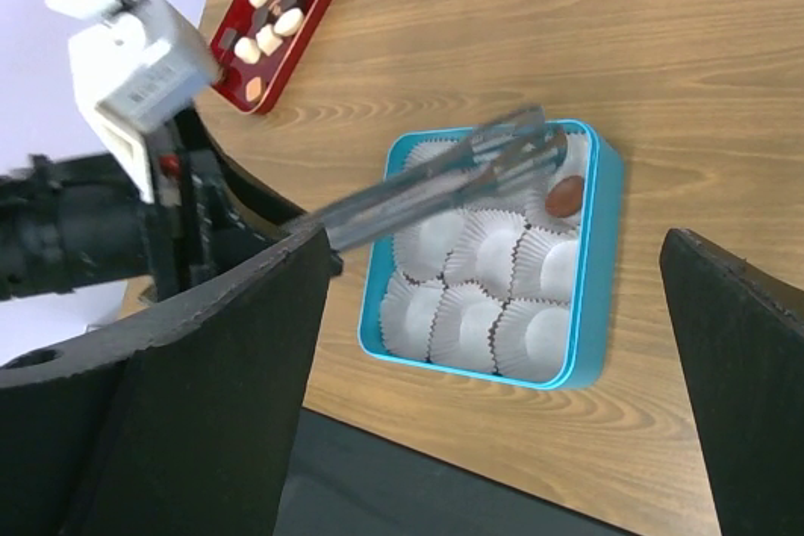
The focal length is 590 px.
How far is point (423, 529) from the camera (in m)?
0.464
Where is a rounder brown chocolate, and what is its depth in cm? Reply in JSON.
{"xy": [564, 202], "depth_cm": 44.2}
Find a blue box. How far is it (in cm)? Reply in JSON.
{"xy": [603, 176], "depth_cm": 41.1}
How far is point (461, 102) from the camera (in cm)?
54.2
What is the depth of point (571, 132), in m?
0.437
